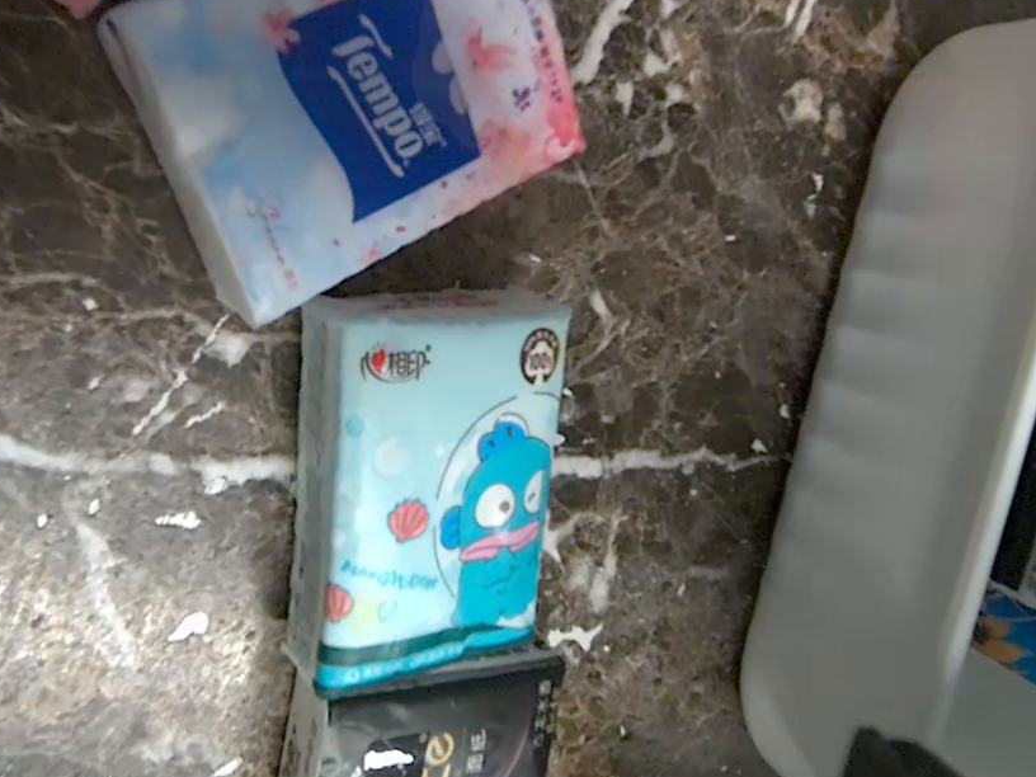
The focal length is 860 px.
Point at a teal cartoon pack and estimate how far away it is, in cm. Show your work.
Location: (427, 432)
Opposite edges: (419, 670), (437, 295)
Size in the image = √((437 − 419)² + (670 − 295)²) = 375 px
Real size ≈ 7.2 cm
Distance = focal length × real size ÷ size in the image = 860 × 7.2 ÷ 375 = 16.5 cm
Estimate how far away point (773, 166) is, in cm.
23.5
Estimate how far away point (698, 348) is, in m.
0.23
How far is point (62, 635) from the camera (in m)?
0.17
